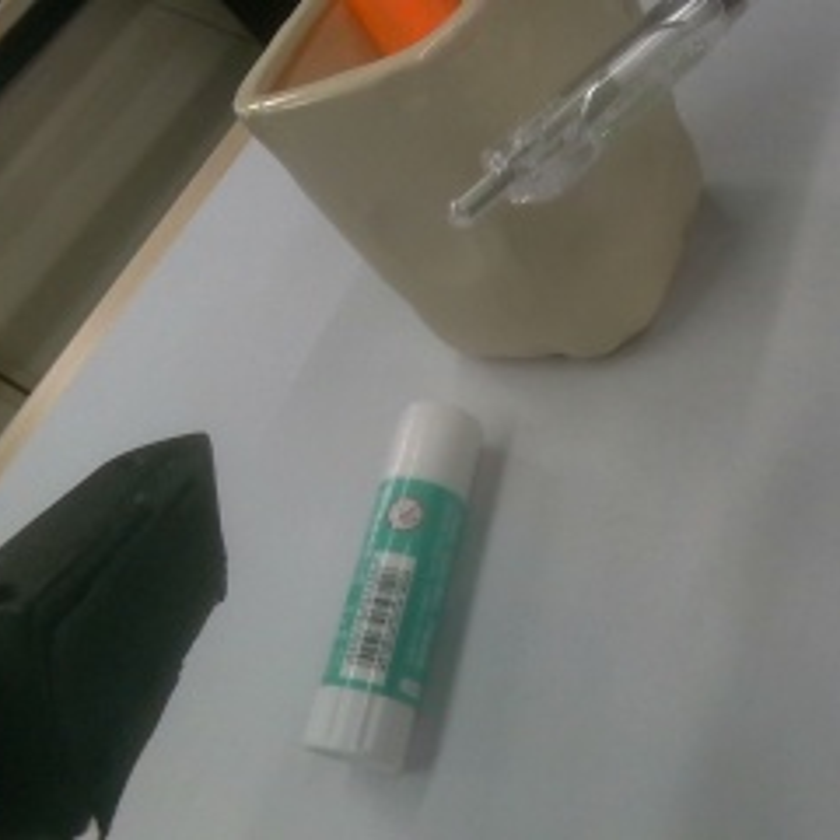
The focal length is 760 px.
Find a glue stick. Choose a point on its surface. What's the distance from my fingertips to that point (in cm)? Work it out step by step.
Where the fingertips would meet: at (535, 463), depth ≈ 11.2 cm
Glue stick: at (365, 708), depth ≈ 17.6 cm
Ahead = object depth - fingertip depth = 17.6 - 11.2 = 6.4 cm
Right of the fingertips ≈ -3.3 cm
Down from the fingertips ≈ 6.1 cm
Straight-line distance = √(ahead² + right² + down²) = √(6.4² + (-3.3)² + 6.1²) = 9.4 cm
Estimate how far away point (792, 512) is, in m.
0.17
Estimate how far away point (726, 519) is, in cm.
18.0
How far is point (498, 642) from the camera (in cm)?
19.3
